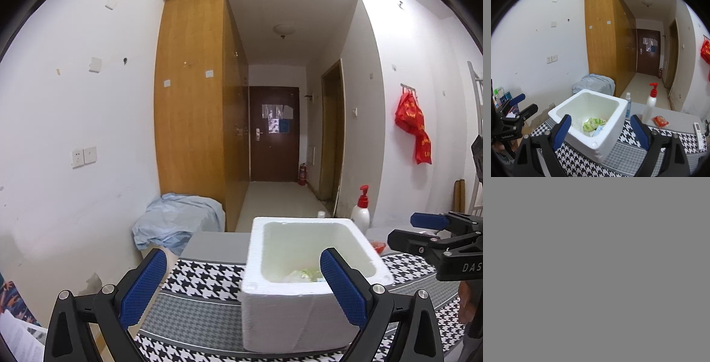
(1) Of point (649, 137) and point (609, 41), which is a longer way from the camera?
Solution: point (609, 41)
(2) What is the depth value of point (558, 155)?
Solution: 219 mm
(3) Looking at this photo, what's the depth of point (643, 70)?
Solution: 3276 mm
(4) Report the point-to-point distance between point (609, 41) and point (537, 133).
Solution: 1428 mm
